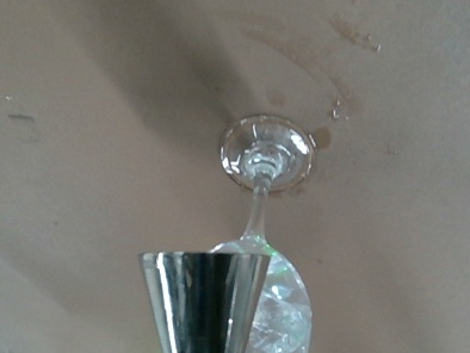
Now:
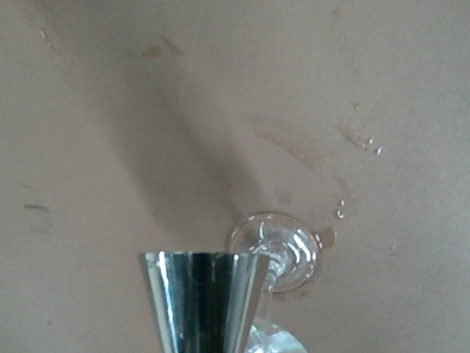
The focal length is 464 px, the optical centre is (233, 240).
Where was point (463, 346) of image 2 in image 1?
[454, 234]
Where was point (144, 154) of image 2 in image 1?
[125, 59]
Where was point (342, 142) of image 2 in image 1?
[338, 39]
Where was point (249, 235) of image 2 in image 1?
[243, 138]
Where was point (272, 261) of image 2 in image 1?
[267, 166]
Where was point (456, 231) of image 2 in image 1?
[456, 129]
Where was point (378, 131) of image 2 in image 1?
[378, 26]
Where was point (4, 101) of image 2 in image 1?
out of view
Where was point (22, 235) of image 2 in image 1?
[13, 145]
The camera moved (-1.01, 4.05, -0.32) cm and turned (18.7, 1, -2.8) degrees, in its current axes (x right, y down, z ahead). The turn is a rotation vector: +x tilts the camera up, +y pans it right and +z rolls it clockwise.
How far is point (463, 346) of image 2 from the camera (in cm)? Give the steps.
Match in image 1: (454, 234)
Lens distortion: small
Without the rotation = (454, 234) rotated by (-18.7, -1, 2.8) degrees = (452, 401)
Parallax in y = 401 - 346 = 55 px
Pixels from centre = 401 - 240 = 161 px
Depth = (focal length * move down - pixels from centre * move ahead) / parallax = (464 * 4.05 - 161 * (-0.32)) / 55 = (1879.2 - (-51.52)) / 55 = 1930.72 / 55 = 35.1 cm
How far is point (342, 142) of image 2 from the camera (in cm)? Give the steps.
Match in image 1: (338, 39)
Lens distortion: small
Without the rotation = (338, 39) rotated by (-18.7, -1, 2.8) degrees = (327, 207)
Parallax in y = 207 - 142 = 65 px
Pixels from centre = 207 - 240 = -33 px
Depth = (focal length * move down - pixels from centre * move ahead) / parallax = (464 * 4.05 - (-33) * (-0.32)) / 65 = (1879.2 - 10.56) / 65 = 1868.64 / 65 = 28.7 cm
